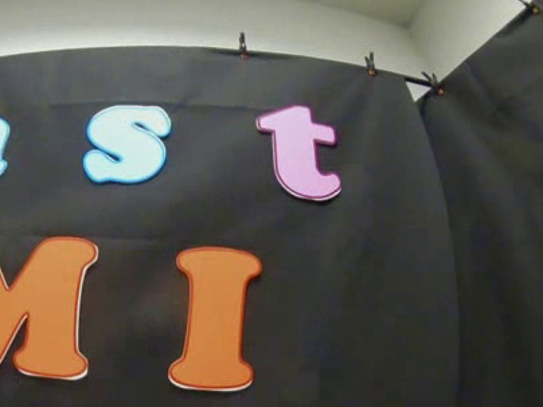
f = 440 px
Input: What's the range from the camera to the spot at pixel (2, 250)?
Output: Approx. 27.0 inches
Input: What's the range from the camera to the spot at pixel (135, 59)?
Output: Approx. 39.8 inches
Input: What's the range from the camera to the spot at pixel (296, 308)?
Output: Approx. 30.2 inches
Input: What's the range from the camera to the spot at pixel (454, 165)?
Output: Approx. 38.5 inches
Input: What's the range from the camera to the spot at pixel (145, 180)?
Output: Approx. 32.3 inches
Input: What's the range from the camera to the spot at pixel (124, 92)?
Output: Approx. 36.9 inches
